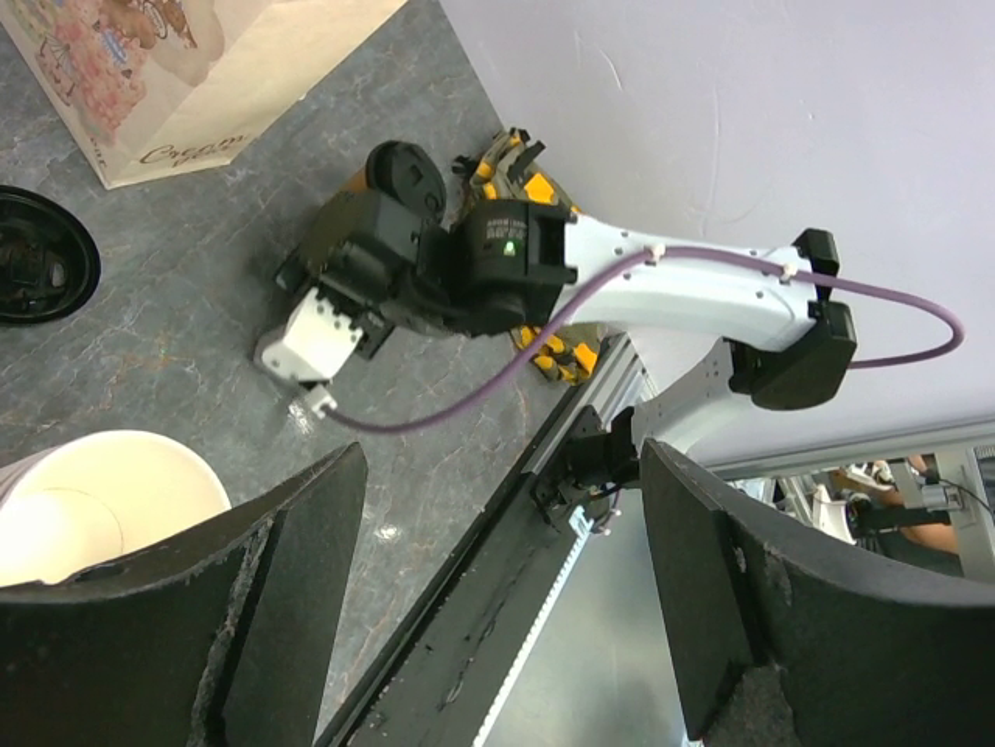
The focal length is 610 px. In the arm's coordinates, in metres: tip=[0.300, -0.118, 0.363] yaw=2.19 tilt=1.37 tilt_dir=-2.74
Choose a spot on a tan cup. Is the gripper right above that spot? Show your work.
Tan cup: at (95, 498)
Where the gripper would land: (80, 559)
Gap right in the image ≈ -0.024 m, after correcting for the viewing angle (in raw pixels, the point is right of the landing spot)
Gap up in the image ≈ 0.020 m
Image right, in the arm's axes = (cos(yaw), sin(yaw)) = (cos(2.19), sin(2.19)) = (-0.580, 0.814)
Image up, in the arm's axes = (-sin(yaw), cos(yaw)) = (-0.814, -0.580)
Move = gap right * image right + gap up * image up = -0.024 * (-0.580, 0.814) + 0.020 * (-0.814, -0.580) = (-0.002, -0.031) m
Goal = tip + move = (0.300, -0.118) + (-0.002, -0.031) = (0.298, -0.149) m
Distance to move = sqrt((-0.002)^2 + (-0.031)^2) = 0.031 m
Lined up (within 0.02 m)? 0.031 >= 0.02, so no
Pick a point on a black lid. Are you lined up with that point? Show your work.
Black lid: at (50, 260)
Where the gripper would land: (80, 559)
Gap right in the image ≈ -0.063 m
Gap up in the image ≈ 0.182 m
Image right, in the arm's axes = (cos(yaw), sin(yaw)) = (cos(2.19), sin(2.19)) = (-0.580, 0.814)
Image up, in the arm's axes = (-sin(yaw), cos(yaw)) = (-0.814, -0.580)
Move = gap right * image right + gap up * image up = -0.063 * (-0.580, 0.814) + 0.182 * (-0.814, -0.580) = (-0.112, -0.157) m
Goal = tip + move = (0.300, -0.118) + (-0.112, -0.157) = (0.188, -0.275) m
Distance to move = sqrt((-0.112)^2 + (-0.157)^2) = 0.193 m
Lined up (within 0.02 m)? 0.193 >= 0.02, so no
